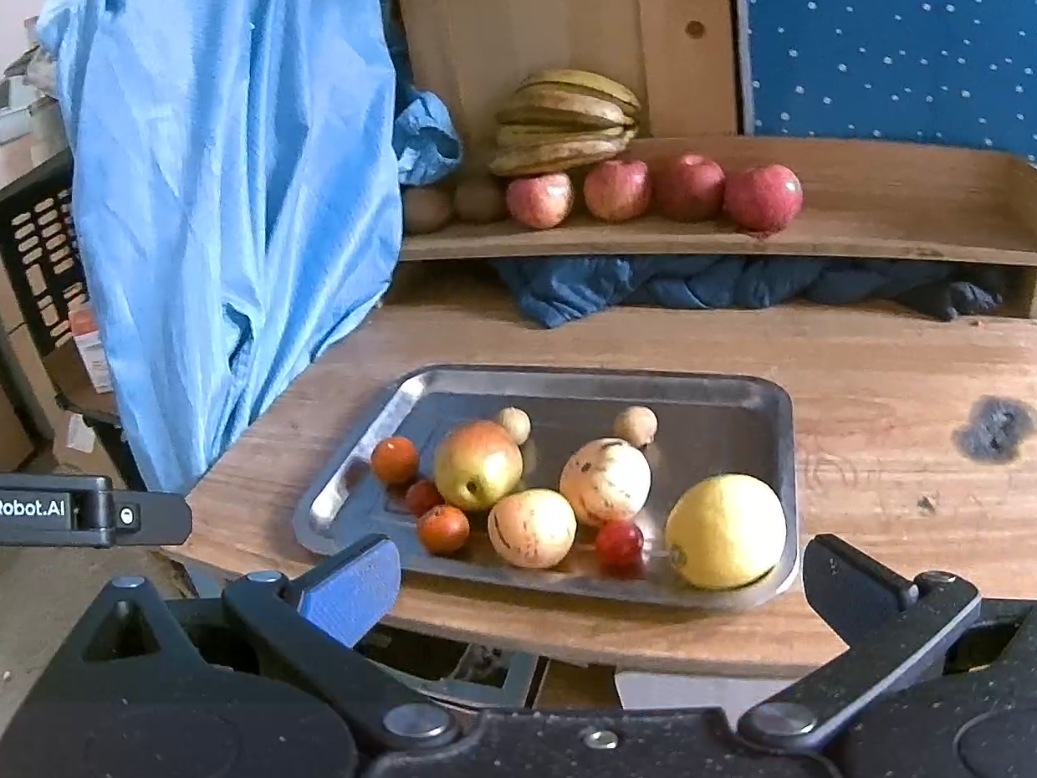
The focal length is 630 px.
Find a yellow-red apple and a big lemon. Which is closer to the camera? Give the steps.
Yellow-red apple: pixel (478, 464), depth ≈ 34.8 cm
Big lemon: pixel (726, 529), depth ≈ 28.3 cm
Depths: 28.3 < 34.8
Closer: big lemon
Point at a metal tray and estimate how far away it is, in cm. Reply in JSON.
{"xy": [773, 423], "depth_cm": 40.9}
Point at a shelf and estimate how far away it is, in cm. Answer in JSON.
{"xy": [912, 231], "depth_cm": 51.7}
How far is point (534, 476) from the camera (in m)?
0.404
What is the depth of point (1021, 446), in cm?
36.1
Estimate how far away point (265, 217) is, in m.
0.466
